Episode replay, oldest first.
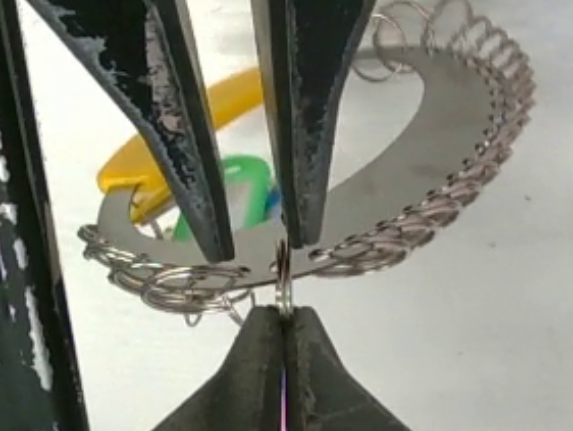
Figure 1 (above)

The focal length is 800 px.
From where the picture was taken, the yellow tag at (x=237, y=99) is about 25.7 centimeters away.
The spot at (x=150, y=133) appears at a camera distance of 10.5 centimeters.
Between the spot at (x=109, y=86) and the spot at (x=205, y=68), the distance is 17.4 centimeters.
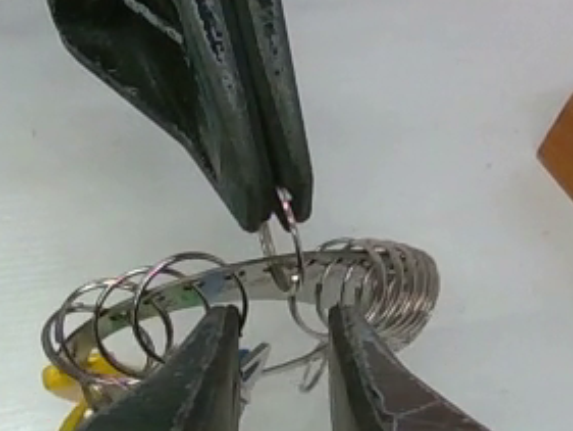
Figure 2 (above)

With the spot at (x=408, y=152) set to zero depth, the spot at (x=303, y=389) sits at -7.4 centimeters.
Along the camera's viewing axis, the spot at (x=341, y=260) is 16.3 centimeters out.
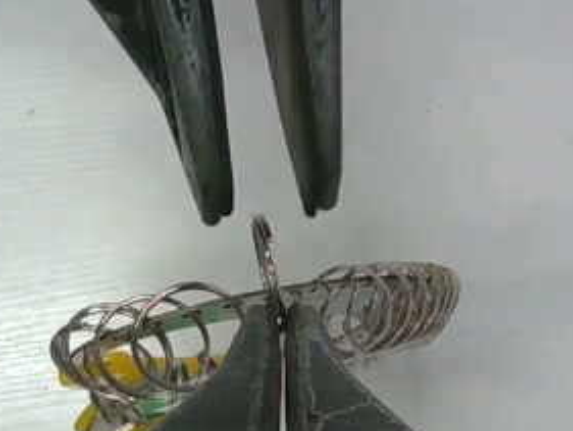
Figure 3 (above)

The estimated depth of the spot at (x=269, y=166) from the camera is 31.1 centimeters.
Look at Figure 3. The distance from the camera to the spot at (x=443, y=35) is 34.2 centimeters.
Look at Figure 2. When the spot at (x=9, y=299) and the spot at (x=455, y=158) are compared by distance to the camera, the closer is the spot at (x=9, y=299).
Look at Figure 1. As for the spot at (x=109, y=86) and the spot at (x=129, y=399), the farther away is the spot at (x=129, y=399).
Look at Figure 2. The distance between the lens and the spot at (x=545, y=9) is 45.4 centimeters.
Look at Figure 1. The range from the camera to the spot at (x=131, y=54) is 9.2 centimeters.
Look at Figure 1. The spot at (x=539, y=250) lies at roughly 28.1 centimeters from the camera.
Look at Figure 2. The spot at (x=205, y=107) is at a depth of 14.5 centimeters.
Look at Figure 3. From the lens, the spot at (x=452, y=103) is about 32.8 centimeters away.
